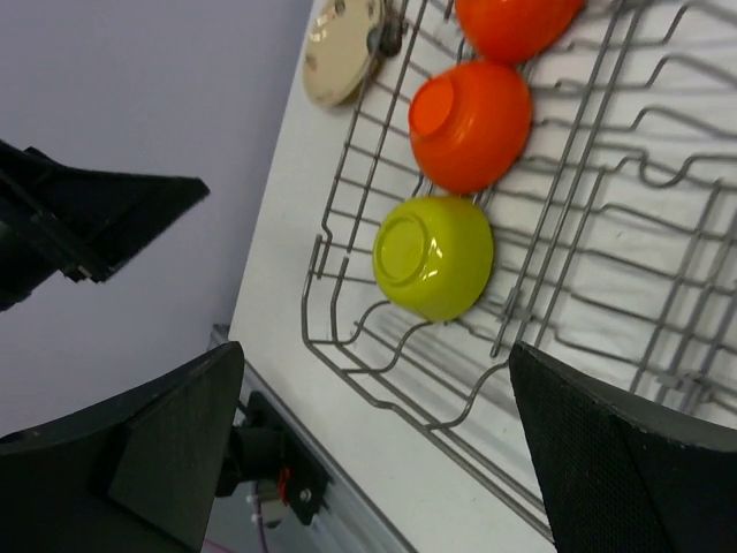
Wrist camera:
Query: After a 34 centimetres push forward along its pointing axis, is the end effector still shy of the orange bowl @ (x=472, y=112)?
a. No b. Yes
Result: a
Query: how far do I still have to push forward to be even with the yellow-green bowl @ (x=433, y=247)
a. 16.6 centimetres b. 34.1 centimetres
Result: a
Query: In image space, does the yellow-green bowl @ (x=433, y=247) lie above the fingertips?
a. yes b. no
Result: a
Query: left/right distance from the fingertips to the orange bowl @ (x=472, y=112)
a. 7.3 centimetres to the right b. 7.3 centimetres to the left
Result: a
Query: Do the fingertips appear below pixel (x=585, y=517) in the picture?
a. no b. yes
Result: a
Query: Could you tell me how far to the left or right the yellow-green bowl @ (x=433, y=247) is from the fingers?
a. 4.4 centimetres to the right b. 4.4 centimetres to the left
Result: a
